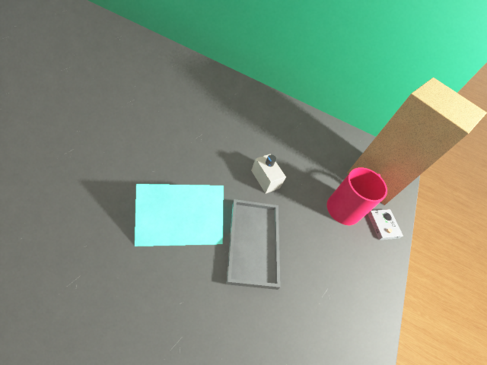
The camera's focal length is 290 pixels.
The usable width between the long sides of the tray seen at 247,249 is 3.3 inches.
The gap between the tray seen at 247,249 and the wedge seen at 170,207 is 0.5 inches.
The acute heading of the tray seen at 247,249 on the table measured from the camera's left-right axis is 87 degrees.
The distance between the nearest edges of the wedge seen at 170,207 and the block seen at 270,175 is 4.0 inches.
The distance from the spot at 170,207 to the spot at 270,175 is 8.5 inches.
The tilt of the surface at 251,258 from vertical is 90 degrees.
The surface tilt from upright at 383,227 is 87 degrees.
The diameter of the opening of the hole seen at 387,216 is 0.8 inches.
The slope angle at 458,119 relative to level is 0 degrees.
